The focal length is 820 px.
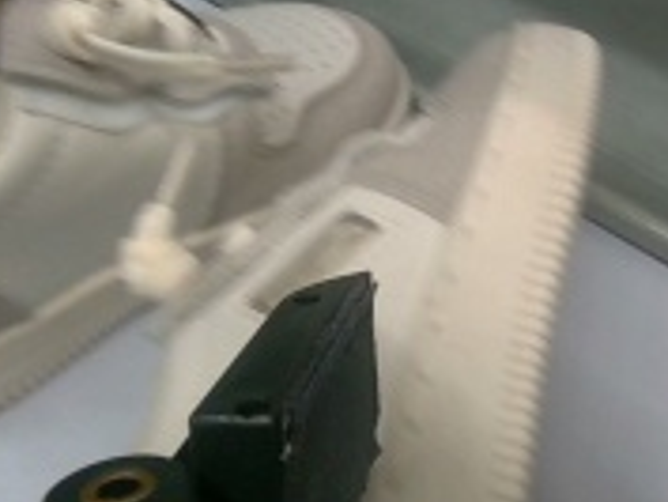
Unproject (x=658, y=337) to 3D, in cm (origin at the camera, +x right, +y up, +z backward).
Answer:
(8.0, -2.1, -19.3)

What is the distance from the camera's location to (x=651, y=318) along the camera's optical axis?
0.197m

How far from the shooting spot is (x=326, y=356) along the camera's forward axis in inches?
3.17

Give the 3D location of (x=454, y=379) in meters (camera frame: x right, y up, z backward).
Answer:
(0.017, -0.018, -0.117)

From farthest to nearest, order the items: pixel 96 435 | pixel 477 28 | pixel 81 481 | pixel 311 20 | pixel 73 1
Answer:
1. pixel 477 28
2. pixel 311 20
3. pixel 96 435
4. pixel 73 1
5. pixel 81 481

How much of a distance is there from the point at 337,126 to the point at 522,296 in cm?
9.8

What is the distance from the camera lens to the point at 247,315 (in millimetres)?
113

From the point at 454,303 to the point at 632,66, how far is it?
0.180 meters

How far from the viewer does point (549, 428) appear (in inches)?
7.00

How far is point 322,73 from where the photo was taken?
212 millimetres

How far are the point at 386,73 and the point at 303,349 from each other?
0.156m

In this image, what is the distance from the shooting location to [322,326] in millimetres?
86

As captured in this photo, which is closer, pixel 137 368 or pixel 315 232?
pixel 315 232

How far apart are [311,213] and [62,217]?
5.5cm

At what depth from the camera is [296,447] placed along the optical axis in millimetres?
71

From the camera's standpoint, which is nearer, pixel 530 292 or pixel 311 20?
pixel 530 292

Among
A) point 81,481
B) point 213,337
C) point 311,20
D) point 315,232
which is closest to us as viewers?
point 81,481

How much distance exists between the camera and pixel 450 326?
12.2cm

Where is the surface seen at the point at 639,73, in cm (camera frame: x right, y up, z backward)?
(10.2, 6.0, -26.5)

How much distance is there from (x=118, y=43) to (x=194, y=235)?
4.2cm

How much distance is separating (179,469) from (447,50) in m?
0.228

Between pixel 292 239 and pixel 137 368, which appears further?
pixel 137 368

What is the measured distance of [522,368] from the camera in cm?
11.7
